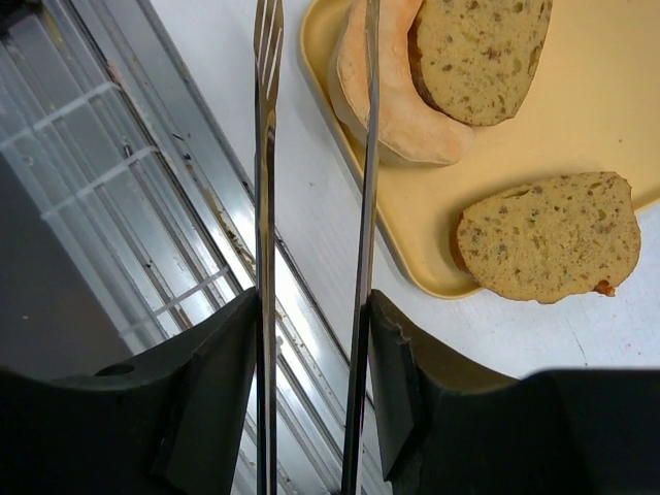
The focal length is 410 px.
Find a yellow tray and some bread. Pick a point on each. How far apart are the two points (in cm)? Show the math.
Yellow tray: pixel (588, 116), depth ≈ 27.6 cm
Bread: pixel (475, 48), depth ≈ 24.6 cm
Offset across the image ≈ 9.4 cm
Depth offset = 27.6 - 24.6 = 3.0 cm
Distance = √(offset across the image² + depth offset²) = √(9.4² + 3.0²) = 9.9 cm
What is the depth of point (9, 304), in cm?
29.4
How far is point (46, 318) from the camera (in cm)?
29.6
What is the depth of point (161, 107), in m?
0.28
